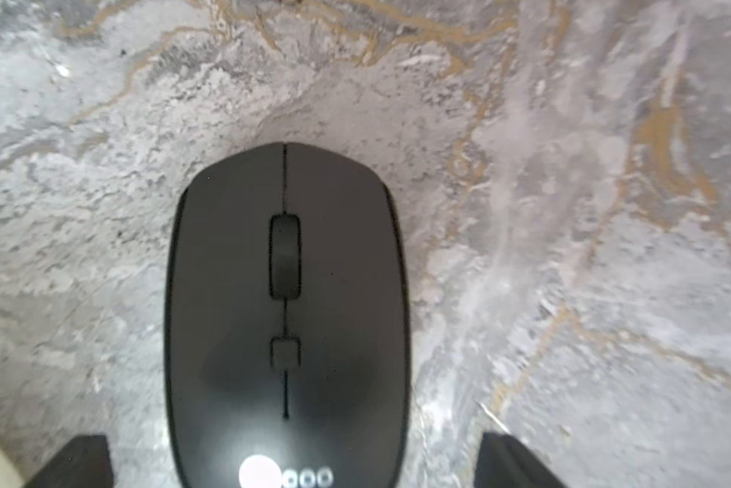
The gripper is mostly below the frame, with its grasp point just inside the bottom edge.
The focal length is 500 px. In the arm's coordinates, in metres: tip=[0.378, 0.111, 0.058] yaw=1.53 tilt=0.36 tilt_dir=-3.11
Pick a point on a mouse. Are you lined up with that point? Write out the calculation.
Mouse: at (289, 335)
Where the gripper would land: (303, 403)
Offset right in the image ~ -0.003 m
Offset up in the image ~ 0.014 m
Image right, in the arm's axes = (cos(yaw), sin(yaw)) = (cos(1.53), sin(1.53)) = (0.041, 0.999)
Image up, in the arm's axes = (-sin(yaw), cos(yaw)) = (-0.999, 0.041)
Move = offset right * image right + offset up * image up = -0.003 * (0.041, 0.999) + 0.014 * (-0.999, 0.041) = (-0.014, -0.002) m
New position = tip + move = (0.378, 0.111) + (-0.014, -0.002) = (0.364, 0.109) m
Distance to move = sqrt((-0.014)**2 + (-0.002)**2) = 0.014 m
Lined up (within 0.02 m)? 0.014 < 0.02, so yes
